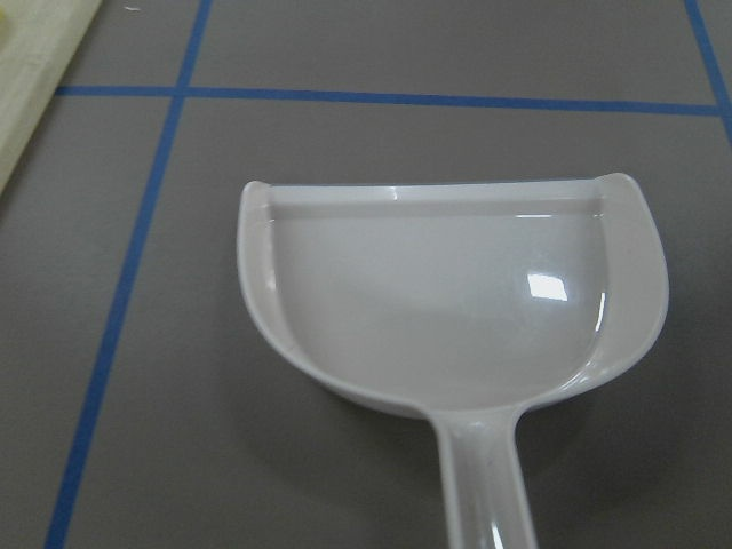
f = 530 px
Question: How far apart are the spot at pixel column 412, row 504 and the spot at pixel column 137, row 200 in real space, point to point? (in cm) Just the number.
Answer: 25.6

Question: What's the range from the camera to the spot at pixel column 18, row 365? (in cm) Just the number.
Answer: 30.5

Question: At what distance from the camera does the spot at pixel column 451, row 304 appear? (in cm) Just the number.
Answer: 31.3

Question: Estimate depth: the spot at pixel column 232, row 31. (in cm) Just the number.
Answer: 42.5

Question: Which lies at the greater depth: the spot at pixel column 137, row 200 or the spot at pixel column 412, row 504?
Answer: spot at pixel column 137, row 200

